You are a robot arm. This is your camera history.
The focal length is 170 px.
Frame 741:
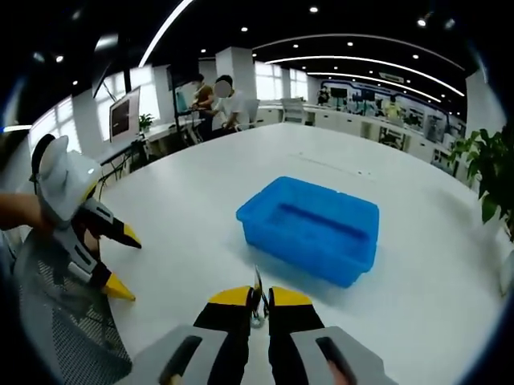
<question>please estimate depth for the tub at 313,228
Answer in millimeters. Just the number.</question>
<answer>246</answer>
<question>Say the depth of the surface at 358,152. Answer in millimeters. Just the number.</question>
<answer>554</answer>
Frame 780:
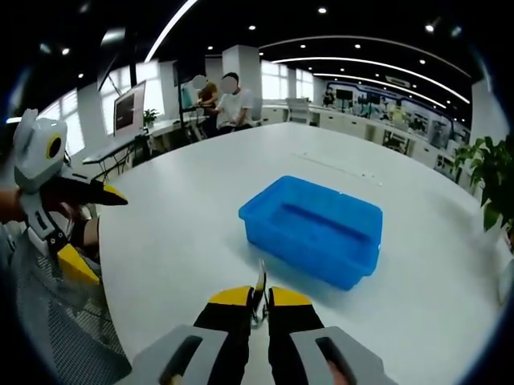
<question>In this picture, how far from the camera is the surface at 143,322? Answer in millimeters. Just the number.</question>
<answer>124</answer>
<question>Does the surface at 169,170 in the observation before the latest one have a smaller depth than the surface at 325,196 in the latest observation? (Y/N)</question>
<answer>N.</answer>
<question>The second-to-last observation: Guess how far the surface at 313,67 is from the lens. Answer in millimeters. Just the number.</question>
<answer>4392</answer>
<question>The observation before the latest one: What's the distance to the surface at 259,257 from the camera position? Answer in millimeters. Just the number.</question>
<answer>214</answer>
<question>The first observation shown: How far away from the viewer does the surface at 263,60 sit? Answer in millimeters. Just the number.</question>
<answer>3982</answer>
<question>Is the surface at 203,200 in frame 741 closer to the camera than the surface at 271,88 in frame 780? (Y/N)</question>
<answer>Y.</answer>
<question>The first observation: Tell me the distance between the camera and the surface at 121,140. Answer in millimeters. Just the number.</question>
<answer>554</answer>
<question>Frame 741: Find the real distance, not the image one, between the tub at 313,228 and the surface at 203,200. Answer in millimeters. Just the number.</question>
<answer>218</answer>
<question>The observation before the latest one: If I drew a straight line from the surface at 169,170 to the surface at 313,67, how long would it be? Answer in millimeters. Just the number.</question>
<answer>6577</answer>
